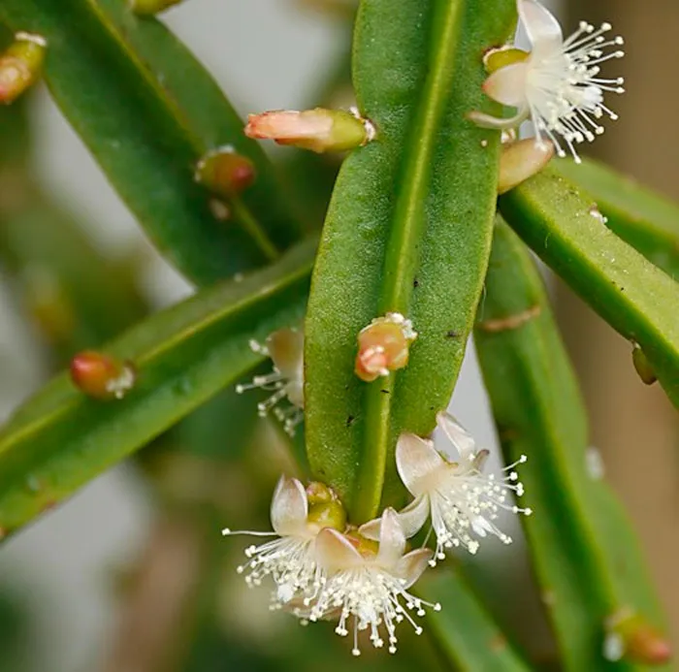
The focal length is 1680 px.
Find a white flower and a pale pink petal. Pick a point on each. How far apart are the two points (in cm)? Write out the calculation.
White flower: at (452, 490), depth: about 14.7 cm
Pale pink petal: at (404, 518), depth: about 14.3 cm
Offset in the image plane: about 0.5 cm
Depth offset = 14.7 - 14.3 = 0.4 cm
Distance = sqrt(offset in the image plane^2 + depth offset^2) = sqrt(0.5^2 + 0.4^2) = 0.6 cm
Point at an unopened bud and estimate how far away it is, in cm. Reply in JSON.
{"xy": [311, 129], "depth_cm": 14.5}
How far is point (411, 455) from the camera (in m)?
0.143
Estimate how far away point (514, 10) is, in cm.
14.4
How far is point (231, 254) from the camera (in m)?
0.179
